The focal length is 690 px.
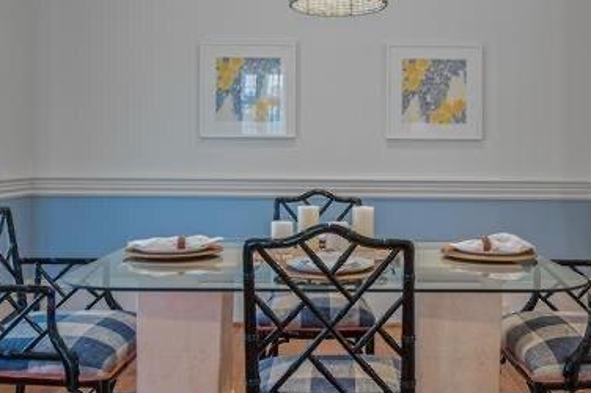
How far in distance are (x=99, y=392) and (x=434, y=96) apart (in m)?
2.69

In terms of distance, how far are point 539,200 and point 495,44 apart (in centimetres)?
98

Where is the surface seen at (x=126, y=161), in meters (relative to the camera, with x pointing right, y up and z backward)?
(-1.02, 0.22, -4.20)

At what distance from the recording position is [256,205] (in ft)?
13.7

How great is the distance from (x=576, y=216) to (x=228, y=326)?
2614mm

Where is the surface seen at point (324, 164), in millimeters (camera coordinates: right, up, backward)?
(178, 196, -4137)

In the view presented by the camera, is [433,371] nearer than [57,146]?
Yes

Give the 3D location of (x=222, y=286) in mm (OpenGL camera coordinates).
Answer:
(-203, -252, -1951)

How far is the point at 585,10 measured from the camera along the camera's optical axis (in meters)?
4.02

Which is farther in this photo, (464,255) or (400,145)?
(400,145)

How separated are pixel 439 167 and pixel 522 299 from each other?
2.96 feet

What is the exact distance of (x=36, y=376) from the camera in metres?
2.12

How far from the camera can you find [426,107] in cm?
407

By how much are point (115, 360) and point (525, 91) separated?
9.61 feet

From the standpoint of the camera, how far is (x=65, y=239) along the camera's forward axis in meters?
4.24

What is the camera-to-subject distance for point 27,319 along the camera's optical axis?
2137 millimetres

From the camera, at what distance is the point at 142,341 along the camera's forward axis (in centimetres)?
221

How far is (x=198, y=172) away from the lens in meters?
4.18

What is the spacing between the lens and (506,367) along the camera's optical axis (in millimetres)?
3456

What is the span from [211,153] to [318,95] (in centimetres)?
73

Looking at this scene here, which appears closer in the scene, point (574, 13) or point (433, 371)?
point (433, 371)
